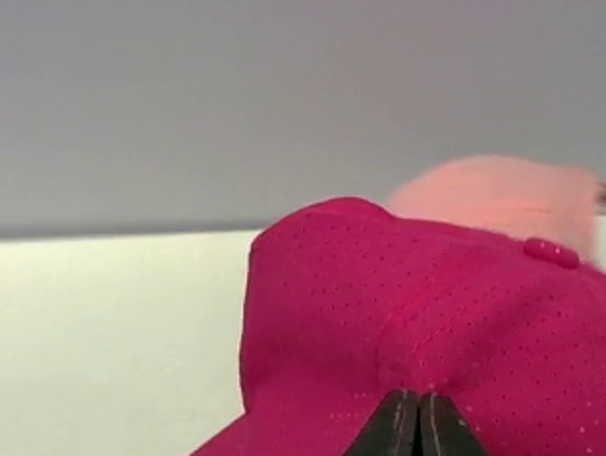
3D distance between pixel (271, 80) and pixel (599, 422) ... 50.7 centimetres
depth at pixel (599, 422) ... 13.6 centimetres
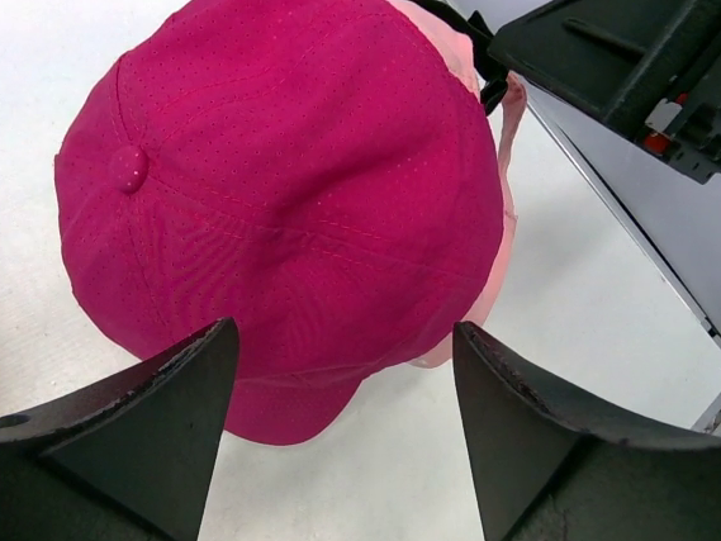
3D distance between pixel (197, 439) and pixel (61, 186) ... 12.0 centimetres
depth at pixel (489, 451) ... 10.6 centimetres
